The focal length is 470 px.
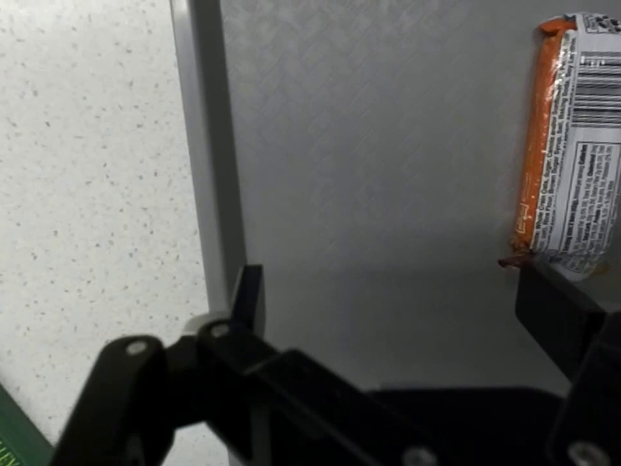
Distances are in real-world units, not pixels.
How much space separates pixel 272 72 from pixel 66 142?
12.0 centimetres

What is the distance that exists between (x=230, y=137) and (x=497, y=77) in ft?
0.45

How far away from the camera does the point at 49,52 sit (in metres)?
0.24

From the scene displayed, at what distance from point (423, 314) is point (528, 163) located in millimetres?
96

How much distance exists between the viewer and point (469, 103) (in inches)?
9.28

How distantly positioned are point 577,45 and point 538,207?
71mm

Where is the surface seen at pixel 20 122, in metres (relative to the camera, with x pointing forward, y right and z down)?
(0.255, -0.159, -0.060)

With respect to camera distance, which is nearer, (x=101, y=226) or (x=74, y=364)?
(x=101, y=226)

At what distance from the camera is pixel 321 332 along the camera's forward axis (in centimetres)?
27.0

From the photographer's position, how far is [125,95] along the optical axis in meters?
0.25

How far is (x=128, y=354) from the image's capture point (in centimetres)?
10.4

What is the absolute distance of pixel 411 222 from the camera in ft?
0.82

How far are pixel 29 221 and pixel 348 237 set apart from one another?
0.599 ft

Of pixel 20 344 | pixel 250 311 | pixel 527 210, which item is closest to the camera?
pixel 250 311

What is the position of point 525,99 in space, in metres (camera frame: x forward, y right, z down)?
(0.234, 0.106, -0.066)

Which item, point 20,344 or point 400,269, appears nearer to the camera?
point 400,269

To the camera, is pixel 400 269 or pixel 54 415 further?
pixel 54 415

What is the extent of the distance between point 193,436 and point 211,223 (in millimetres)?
144

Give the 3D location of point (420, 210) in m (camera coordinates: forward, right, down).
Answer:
(0.250, 0.058, -0.012)

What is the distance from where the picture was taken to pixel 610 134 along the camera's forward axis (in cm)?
20.9

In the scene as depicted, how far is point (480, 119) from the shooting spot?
0.777ft

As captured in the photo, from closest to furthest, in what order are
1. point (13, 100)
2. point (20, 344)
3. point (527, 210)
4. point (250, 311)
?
point (250, 311)
point (527, 210)
point (13, 100)
point (20, 344)

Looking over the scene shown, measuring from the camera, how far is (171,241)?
0.871 feet
